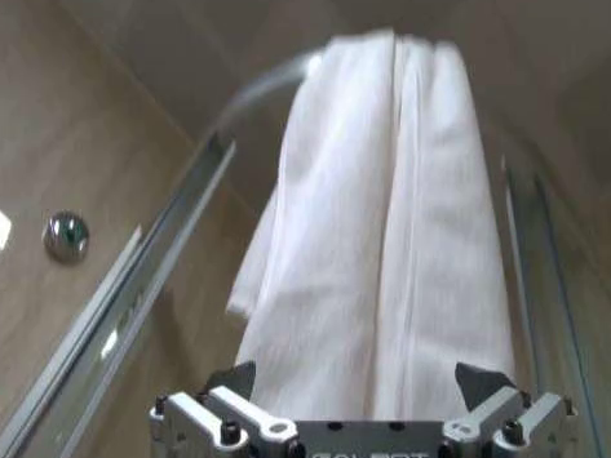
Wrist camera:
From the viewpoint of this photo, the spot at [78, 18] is 124.5 cm away.
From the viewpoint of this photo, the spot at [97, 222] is 106.8 cm away.
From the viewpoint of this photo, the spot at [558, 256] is 61.1 cm away.
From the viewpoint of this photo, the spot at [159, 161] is 125.2 cm away.
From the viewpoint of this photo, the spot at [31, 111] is 106.4 cm away.
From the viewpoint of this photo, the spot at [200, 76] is 122.2 cm away.
